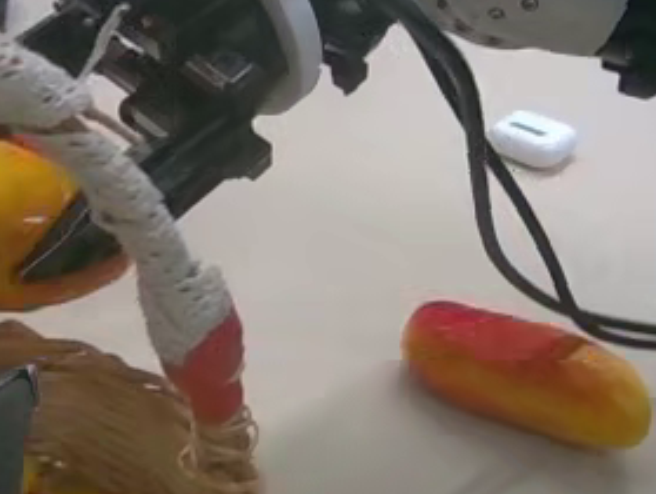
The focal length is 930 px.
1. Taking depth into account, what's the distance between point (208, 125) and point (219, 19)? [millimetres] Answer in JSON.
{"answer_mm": 30}
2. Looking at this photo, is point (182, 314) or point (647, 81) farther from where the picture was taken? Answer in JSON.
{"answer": "point (647, 81)"}
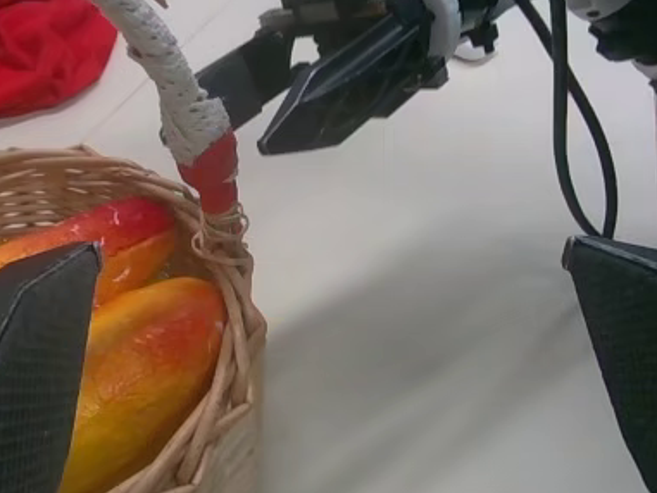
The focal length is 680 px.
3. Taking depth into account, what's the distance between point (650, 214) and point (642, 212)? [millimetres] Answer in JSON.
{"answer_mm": 5}
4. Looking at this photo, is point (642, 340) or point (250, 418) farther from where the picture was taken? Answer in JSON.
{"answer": "point (250, 418)"}
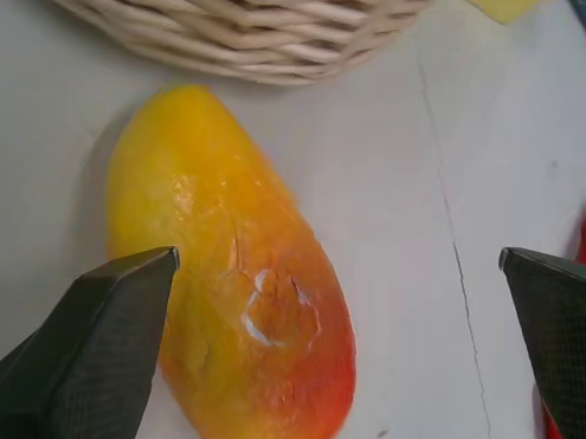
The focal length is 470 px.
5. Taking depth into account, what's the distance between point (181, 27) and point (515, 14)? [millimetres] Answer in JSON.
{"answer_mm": 280}
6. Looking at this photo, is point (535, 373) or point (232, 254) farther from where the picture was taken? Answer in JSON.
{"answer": "point (232, 254)"}
